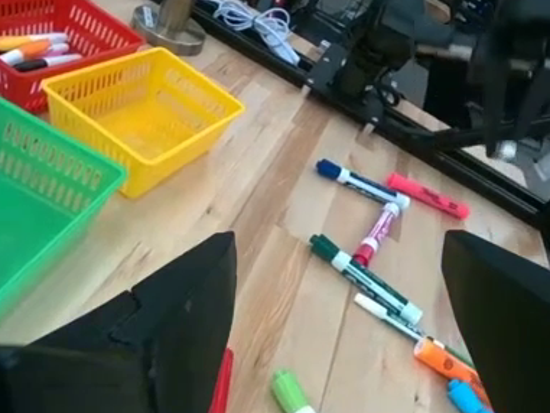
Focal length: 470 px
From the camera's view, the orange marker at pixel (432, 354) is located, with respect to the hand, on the right.
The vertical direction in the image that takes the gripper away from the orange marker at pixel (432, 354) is up.
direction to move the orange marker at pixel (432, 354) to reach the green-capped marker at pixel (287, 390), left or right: left
